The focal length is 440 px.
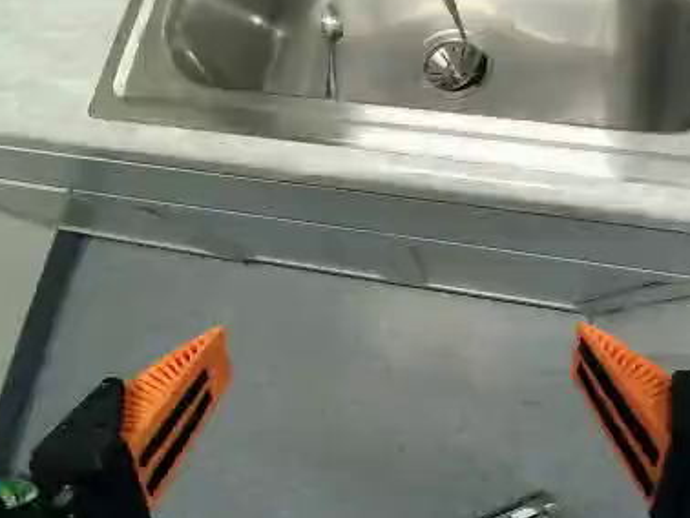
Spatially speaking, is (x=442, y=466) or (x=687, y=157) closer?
(x=687, y=157)

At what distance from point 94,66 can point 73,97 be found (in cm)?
3.4

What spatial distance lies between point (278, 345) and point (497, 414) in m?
0.588

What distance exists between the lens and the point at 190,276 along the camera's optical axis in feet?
4.266

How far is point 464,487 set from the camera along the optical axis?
1042mm

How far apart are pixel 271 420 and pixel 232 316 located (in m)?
0.293

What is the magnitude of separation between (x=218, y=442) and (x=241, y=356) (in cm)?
21.7

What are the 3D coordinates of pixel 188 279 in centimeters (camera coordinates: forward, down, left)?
(130.0, 5.6, 43.5)

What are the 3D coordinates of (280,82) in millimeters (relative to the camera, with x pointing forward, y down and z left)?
(612, -247, 89)

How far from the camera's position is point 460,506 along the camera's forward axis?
3.400 ft

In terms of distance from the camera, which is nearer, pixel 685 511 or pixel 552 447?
pixel 685 511

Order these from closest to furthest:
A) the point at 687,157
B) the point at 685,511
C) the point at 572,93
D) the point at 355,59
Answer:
the point at 685,511 → the point at 687,157 → the point at 572,93 → the point at 355,59

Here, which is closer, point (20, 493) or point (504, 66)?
point (504, 66)

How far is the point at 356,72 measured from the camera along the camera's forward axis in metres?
0.617

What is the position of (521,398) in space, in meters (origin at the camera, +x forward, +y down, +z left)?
(1.051, 0.344, -0.434)

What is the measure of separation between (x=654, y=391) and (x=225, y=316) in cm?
121.0

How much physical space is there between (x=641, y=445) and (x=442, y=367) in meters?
1.018

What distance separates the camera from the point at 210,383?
0.583 feet

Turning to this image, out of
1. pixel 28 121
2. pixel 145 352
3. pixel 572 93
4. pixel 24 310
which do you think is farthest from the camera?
pixel 145 352

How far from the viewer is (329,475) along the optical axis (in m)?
1.113

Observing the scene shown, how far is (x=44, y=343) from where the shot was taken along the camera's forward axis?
3.939 feet

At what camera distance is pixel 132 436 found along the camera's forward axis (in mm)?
129

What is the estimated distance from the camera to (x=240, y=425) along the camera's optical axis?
1183 millimetres
